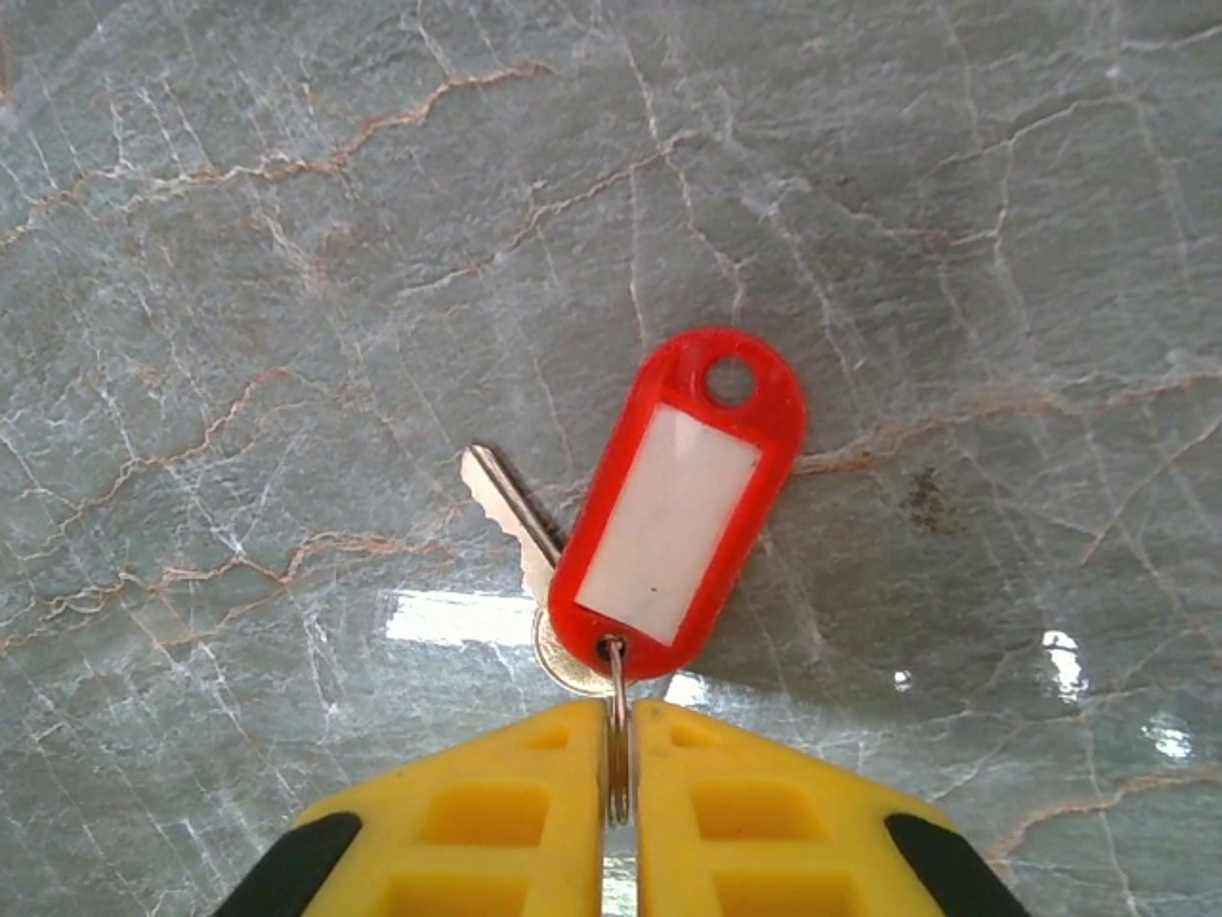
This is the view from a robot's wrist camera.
(1) How long is the red key tag from one end to the other?
Solution: 48 mm.
(2) What's the grasp width for the red key tag?
Solution: 21 mm.
